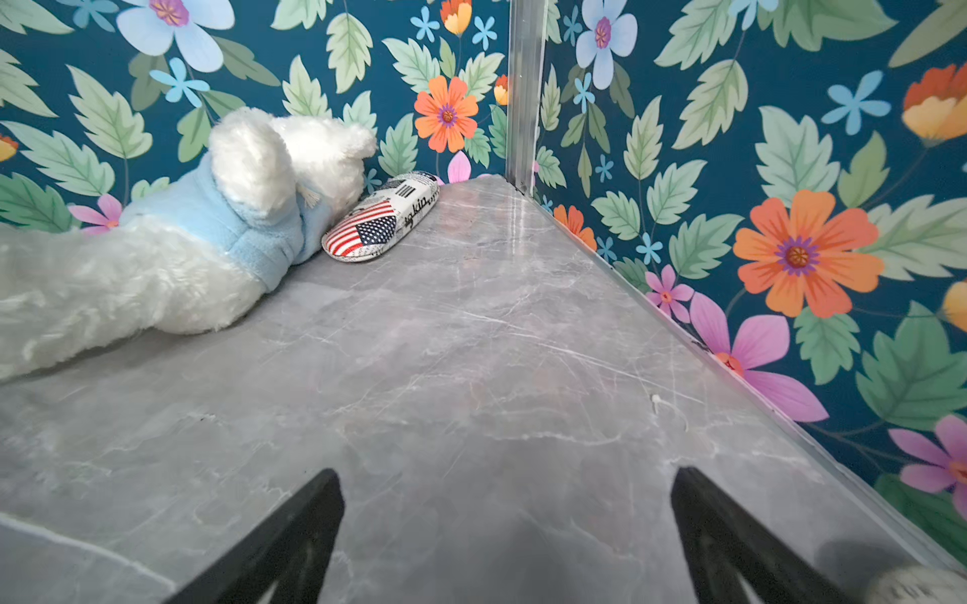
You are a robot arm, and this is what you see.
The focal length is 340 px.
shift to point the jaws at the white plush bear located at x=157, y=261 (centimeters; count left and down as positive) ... [21.4, -1.1]
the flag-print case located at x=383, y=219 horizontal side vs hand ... left
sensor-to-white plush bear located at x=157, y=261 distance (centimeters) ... 21.1
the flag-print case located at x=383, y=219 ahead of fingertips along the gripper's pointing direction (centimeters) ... 27.1
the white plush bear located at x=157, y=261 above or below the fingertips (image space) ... above
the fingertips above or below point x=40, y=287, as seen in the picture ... below
